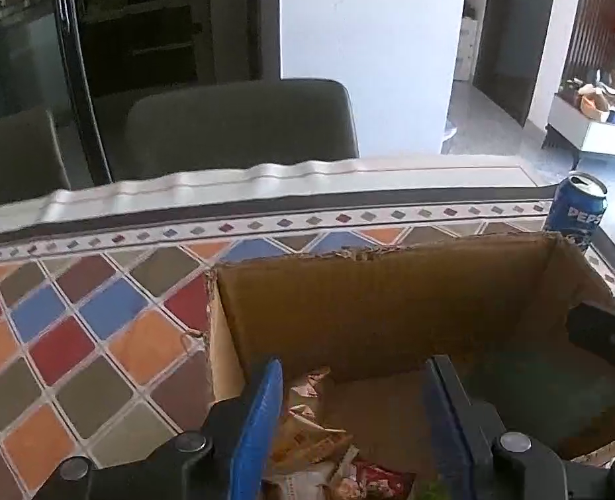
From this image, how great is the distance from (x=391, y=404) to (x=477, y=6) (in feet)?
11.833

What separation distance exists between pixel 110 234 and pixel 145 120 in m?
0.203

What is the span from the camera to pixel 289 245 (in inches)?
18.66

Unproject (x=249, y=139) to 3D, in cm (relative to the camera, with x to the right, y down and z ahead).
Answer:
(-9.3, -17.3, 62.0)

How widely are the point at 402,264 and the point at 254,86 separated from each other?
47.9 cm

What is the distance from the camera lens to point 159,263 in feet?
1.493

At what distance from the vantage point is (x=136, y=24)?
261.0 centimetres

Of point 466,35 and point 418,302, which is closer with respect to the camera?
point 418,302

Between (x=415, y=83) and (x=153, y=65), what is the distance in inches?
93.13

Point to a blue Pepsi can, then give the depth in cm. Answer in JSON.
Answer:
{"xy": [576, 210], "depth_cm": 37.2}

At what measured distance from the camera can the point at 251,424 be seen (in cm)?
9.3

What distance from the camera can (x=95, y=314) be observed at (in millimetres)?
398

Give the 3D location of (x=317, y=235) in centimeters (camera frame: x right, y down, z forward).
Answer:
(1.2, -1.7, 48.5)

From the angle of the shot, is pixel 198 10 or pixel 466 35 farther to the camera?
pixel 466 35

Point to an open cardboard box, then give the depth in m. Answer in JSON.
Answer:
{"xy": [377, 302], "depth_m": 0.258}

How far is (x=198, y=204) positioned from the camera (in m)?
0.543

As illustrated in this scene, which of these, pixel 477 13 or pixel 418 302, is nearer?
pixel 418 302

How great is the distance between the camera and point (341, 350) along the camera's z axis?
11.33 inches

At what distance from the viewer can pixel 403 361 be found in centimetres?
31.3

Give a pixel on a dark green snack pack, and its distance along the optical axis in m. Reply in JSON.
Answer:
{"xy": [549, 395], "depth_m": 0.253}
